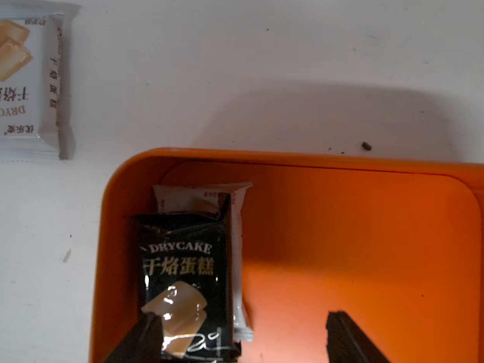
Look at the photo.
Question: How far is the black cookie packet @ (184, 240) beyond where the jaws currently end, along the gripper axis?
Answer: 28 mm.

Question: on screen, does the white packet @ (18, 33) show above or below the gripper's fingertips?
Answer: Above.

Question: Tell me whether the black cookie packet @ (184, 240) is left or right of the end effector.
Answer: Left.

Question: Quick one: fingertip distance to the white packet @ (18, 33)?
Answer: 185 mm.

